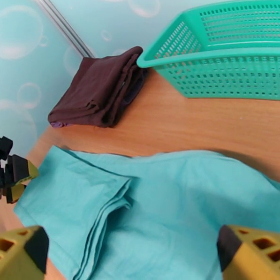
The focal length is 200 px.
- Can you tell me the distance from the gripper's fingers to the trousers at (x=185, y=201)?
- 136 millimeters
